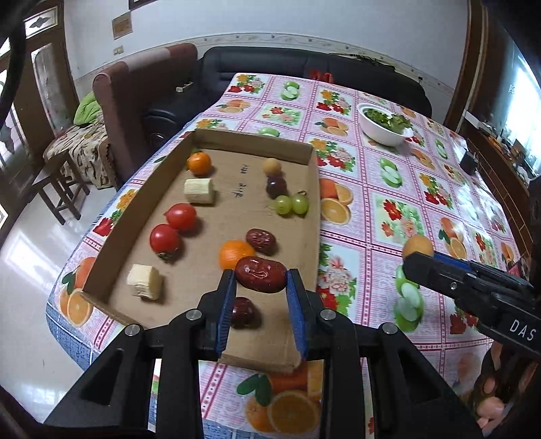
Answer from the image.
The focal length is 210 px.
nearer the camera? the open cardboard tray at (x=237, y=141) or pixel (x=144, y=224)
pixel (x=144, y=224)
Does the gap between the lens and the red date at (x=261, y=273) exceed 200 millimeters?
no
How far is the pink fruit-print tablecloth at (x=399, y=189) from where the picture was taken, in mm? No need to be exact.
about 305 millimeters
Is it more than 900 millimeters from the camera to pixel (x=378, y=130)?
no
Is pixel (x=192, y=139) less than 200 millimeters out from the lens?
no
distance camera pixel (x=216, y=54)
In mm, please. No need to be exact.
about 1203 millimeters
Which is farther out, pixel (x=185, y=197) or pixel (x=125, y=91)?
pixel (x=125, y=91)
